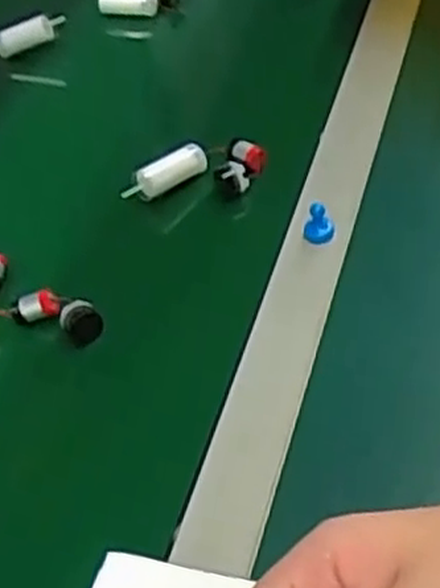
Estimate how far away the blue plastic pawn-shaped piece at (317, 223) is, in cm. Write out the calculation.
Opposite edges: (319, 202), (319, 245)
Physical size ≈ 2.7 cm
Apparent size = 245 - 202 = 43 px
Focal length ≈ 860 px
Depth = focal length × physical size / apparent size = 860 × 2.7 / 43 = 54.0 cm
